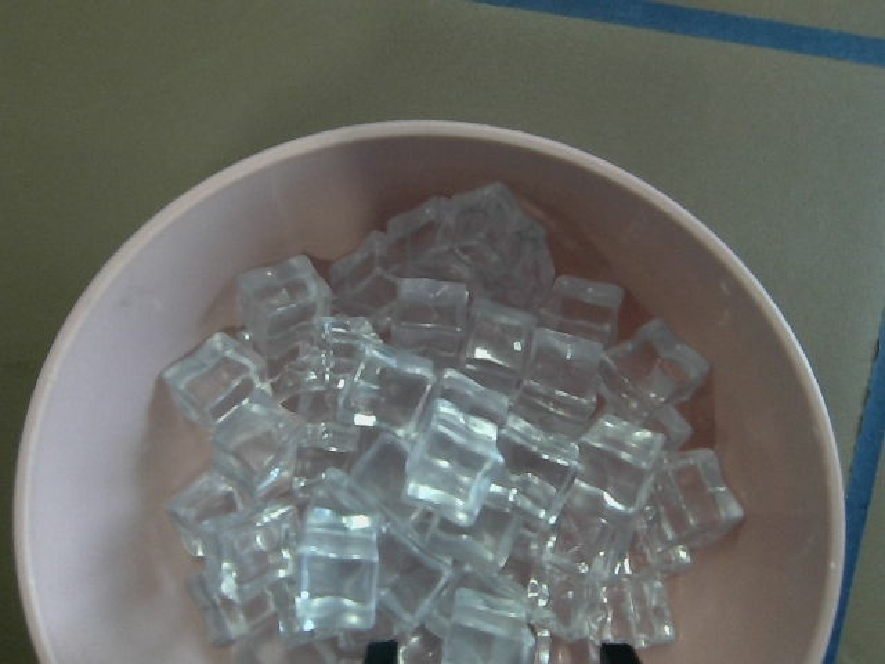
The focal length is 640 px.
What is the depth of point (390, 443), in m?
0.19
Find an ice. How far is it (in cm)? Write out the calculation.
Location: (213, 379)
Endpoints: (177, 404), (255, 351)
Size in the image = √((255 - 177)² + (404 - 351)²) = 94 px
True size ≈ 2.9 cm
Distance = focal length × true size / size in the image = 640 × 2.9 / 94 = 19.7 cm
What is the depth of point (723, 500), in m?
0.19
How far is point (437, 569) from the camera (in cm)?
19.0
